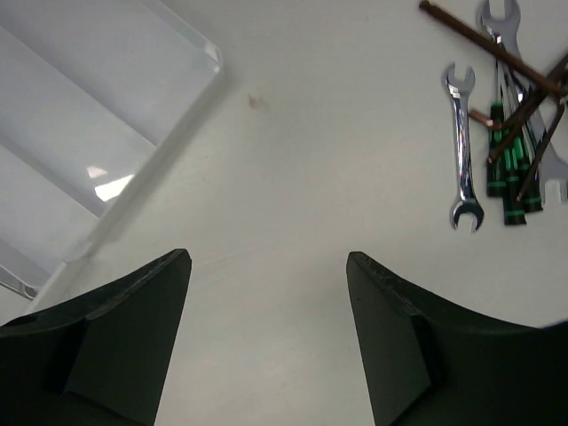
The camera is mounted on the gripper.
The image puts the white tray @ (x=177, y=133) at a depth of 32.1 centimeters.
Looking through the camera, the spot at (x=416, y=114) is about 34.8 centimeters away.
The spot at (x=331, y=240) and the white tray @ (x=177, y=133) sit about 17.9 centimeters from each other.
The spot at (x=530, y=195) is at a depth of 34.6 centimeters.
From the viewpoint of this photo, the spot at (x=464, y=134) is 35.1 centimeters away.
The estimated depth of the spot at (x=209, y=158) from the camera is 33.6 centimeters.
The spot at (x=58, y=193) sits 32.2 centimeters from the camera.
In camera coordinates, the spot at (x=451, y=150) has a depth of 35.1 centimeters.
